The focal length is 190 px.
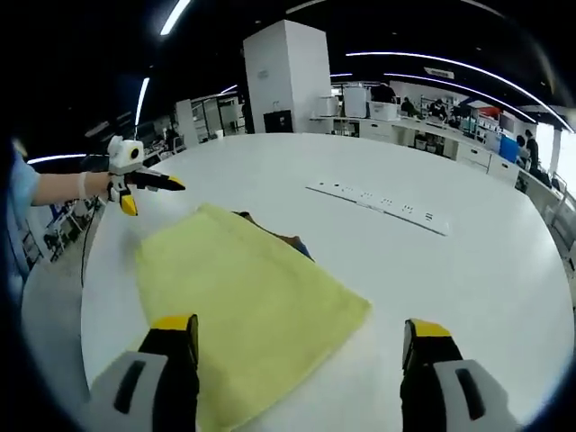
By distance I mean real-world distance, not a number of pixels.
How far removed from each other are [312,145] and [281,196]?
0.460 meters

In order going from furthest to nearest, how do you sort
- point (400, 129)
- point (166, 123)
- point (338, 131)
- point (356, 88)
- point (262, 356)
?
point (166, 123)
point (338, 131)
point (400, 129)
point (356, 88)
point (262, 356)

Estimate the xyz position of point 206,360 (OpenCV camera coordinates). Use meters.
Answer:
(-0.082, 0.116, 0.127)

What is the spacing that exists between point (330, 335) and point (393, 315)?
0.065 meters

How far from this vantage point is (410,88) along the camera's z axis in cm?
382.0

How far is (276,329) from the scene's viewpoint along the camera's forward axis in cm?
14.9

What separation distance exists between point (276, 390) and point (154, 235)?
332 millimetres

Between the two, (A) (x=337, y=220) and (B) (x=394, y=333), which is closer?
(B) (x=394, y=333)

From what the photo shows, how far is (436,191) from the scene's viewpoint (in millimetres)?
342

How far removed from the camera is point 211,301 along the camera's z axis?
178 millimetres

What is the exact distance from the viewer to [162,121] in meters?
3.836

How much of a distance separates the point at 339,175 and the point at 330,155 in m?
0.189

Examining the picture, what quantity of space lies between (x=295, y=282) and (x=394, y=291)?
0.106 metres

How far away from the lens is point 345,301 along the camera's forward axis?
6.67 inches

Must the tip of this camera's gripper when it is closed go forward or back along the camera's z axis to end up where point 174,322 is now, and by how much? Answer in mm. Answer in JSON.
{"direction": "back", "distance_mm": 48}

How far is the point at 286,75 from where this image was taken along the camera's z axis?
1949 millimetres

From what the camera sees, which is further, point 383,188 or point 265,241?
point 383,188

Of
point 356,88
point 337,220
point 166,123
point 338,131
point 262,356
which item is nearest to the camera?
point 262,356

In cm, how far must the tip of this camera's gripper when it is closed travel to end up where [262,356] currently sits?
6.3

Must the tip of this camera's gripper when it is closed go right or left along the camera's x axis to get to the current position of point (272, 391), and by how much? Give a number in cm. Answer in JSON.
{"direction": "left", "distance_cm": 3.1}

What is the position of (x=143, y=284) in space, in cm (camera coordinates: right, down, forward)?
(-22.3, 7.8, 19.9)

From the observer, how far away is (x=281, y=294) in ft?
0.586

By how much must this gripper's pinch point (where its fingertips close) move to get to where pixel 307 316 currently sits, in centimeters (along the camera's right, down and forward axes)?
(-0.3, 2.1, 3.0)

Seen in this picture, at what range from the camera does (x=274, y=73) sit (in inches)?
79.08

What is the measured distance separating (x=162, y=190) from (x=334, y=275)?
2.092 ft

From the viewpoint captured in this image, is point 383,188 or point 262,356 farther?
point 383,188

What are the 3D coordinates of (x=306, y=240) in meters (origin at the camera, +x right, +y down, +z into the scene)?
(0.011, 0.013, 0.256)
